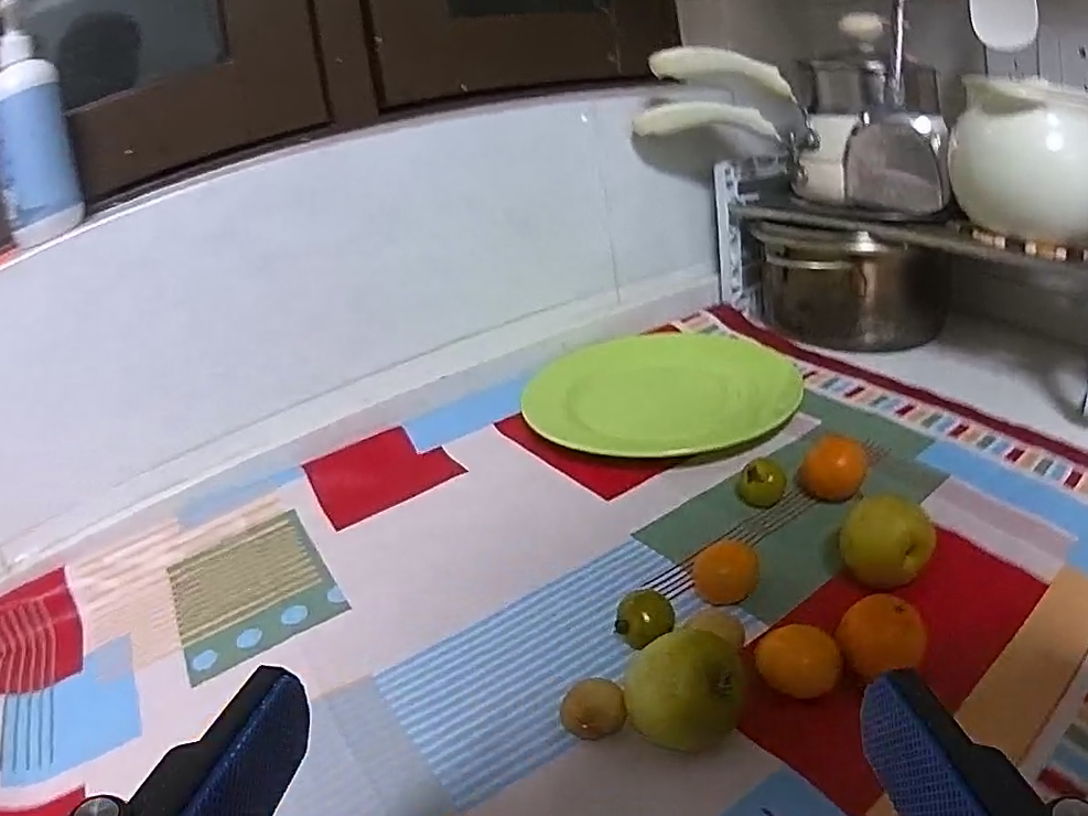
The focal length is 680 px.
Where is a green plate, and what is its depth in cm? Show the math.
Location: (656, 395)
Edges: (523, 395), (801, 395)
Size in pixels = 801 − 523 = 278 px
True size ≈ 22.0 cm
Depth = focal length × true size / size in pixels = 680 × 22.0 / 278 = 53.8 cm
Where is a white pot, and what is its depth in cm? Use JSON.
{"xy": [1035, 165], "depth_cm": 37.7}
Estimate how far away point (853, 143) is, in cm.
50.2
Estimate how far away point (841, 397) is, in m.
0.52
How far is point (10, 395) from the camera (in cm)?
34.6
